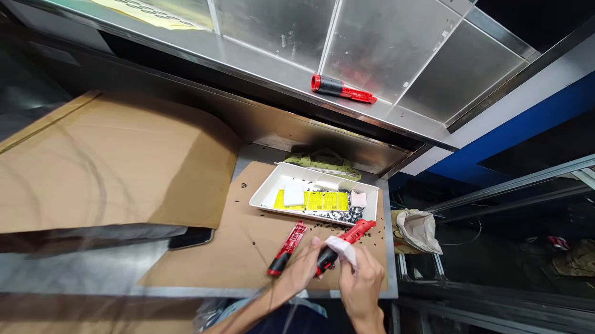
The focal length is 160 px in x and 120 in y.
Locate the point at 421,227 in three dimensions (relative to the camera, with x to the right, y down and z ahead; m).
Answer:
(0.785, 0.547, 0.826)

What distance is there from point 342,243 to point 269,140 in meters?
0.59

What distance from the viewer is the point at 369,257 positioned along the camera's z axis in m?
0.23

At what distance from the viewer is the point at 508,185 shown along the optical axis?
38.3 cm

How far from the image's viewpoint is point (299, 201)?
562 mm

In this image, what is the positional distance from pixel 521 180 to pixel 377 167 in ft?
1.93

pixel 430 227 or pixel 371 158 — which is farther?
pixel 430 227

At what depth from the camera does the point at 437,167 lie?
548 millimetres

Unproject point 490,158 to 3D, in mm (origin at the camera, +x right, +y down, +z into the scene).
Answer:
(821, -48, 435)

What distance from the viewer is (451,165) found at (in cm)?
51.5

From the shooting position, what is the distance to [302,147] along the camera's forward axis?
0.71 m

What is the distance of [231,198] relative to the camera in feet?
1.92

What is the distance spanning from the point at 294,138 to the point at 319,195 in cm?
31.2

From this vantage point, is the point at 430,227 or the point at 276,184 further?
the point at 430,227

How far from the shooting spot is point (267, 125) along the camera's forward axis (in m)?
0.64

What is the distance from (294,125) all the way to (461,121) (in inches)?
20.98

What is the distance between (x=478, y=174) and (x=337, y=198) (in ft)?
2.44

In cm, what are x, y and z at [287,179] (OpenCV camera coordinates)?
(-3.2, 6.2, 64.0)

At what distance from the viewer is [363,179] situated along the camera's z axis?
697mm

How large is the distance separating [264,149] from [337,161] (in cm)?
32.2
